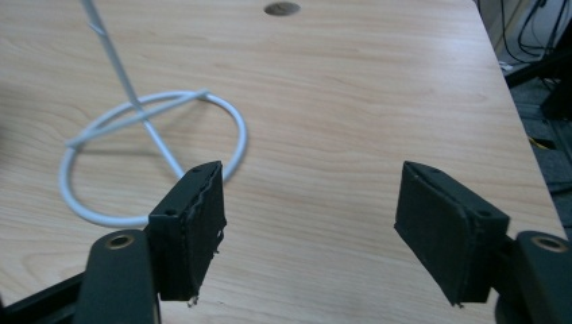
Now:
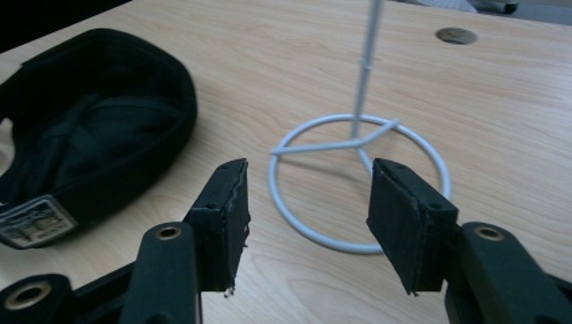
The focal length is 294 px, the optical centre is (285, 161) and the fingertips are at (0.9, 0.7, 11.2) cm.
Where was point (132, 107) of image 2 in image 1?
out of view
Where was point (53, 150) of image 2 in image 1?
out of view
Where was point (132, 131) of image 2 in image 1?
out of view
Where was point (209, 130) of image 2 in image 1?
[3, 135]
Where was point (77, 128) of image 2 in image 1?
out of view
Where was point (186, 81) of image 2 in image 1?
out of view
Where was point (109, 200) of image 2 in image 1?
out of view
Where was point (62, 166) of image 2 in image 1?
out of view
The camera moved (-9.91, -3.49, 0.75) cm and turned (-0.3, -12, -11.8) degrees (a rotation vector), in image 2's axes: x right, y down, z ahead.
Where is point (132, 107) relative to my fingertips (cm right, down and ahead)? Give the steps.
Match in image 1: out of view, so can't triangulate
Depth ≈ 25.1 cm
Right of the camera = (x − centre x) × depth / focal length = (132 − 285) × 25.1 / 294 = -13.1 cm
Down from the camera = (y − centre y) × depth / focal length = (107 − 161) × 25.1 / 294 = -4.6 cm
Offset = (right, down, depth) − fingertips = (-13.1, -4.6, 25.1) − (0.9, 0.7, 11.2) = (-14.0, -5.3, 13.9) cm
Between the fingers? no
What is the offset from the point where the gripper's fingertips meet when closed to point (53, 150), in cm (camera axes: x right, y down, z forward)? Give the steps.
Match in image 1: out of view, so can't triangulate
Depth ≈ 23.3 cm
Right of the camera ≈ -18.6 cm
Down from the camera ≈ -0.9 cm
Offset = (right, down, depth) − fingertips = (-18.6, -0.9, 23.3) − (0.9, 0.7, 11.2) = (-19.5, -1.6, 12.1) cm
Between the fingers? no
